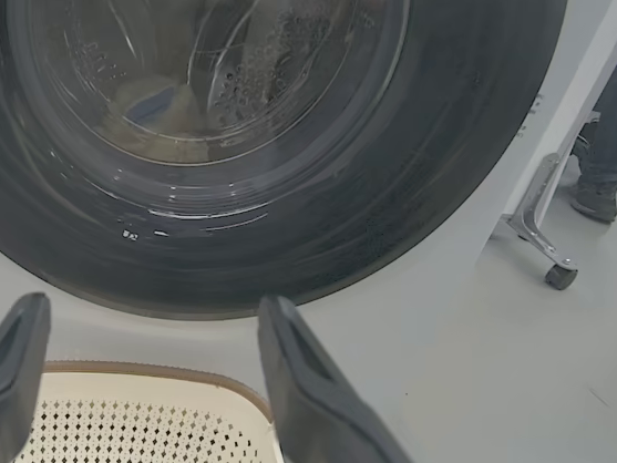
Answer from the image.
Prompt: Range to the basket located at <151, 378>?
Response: 53.0 cm.

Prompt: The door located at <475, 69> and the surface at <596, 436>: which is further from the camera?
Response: The surface at <596, 436>.

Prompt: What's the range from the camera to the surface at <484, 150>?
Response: 44.8 cm.

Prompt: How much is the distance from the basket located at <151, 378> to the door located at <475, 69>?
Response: 39.1 cm.

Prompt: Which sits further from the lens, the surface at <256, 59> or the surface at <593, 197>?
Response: The surface at <593, 197>.

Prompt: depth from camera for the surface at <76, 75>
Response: 40.5 cm.

